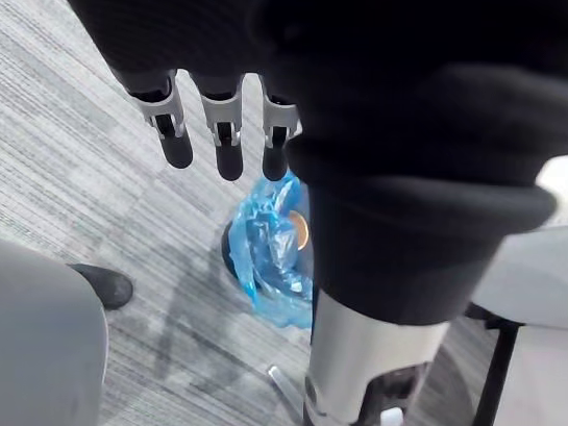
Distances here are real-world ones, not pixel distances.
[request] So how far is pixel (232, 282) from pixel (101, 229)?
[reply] 25.0 centimetres.
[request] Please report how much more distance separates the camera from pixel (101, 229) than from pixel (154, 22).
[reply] 46.7 centimetres.
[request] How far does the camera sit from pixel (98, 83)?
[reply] 55.7 centimetres.
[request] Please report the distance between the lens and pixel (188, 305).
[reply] 58.1 centimetres.
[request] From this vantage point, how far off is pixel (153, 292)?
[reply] 55.8 centimetres.
